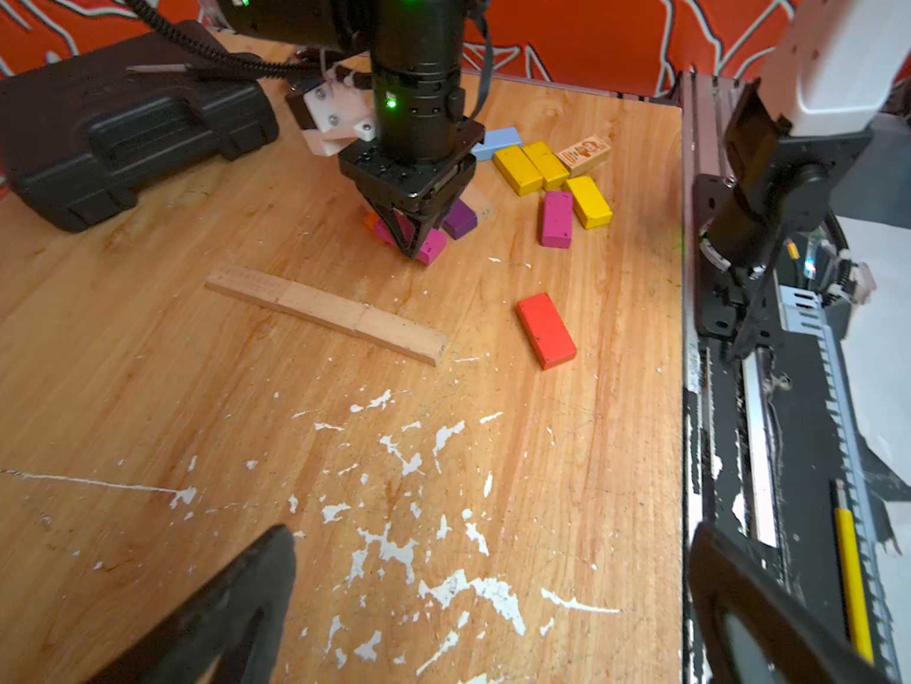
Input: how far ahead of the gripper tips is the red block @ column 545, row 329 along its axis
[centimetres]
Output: 23.5
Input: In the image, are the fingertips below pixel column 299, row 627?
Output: No
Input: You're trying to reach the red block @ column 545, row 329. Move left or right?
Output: right
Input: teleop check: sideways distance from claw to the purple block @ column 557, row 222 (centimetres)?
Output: 6.6 right
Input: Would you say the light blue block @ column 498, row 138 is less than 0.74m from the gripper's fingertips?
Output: Yes
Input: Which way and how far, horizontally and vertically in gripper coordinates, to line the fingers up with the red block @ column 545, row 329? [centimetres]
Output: 4.6 right, 7.2 down
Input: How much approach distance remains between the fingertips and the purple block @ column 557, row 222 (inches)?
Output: 13.2
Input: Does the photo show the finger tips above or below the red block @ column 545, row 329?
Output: Below
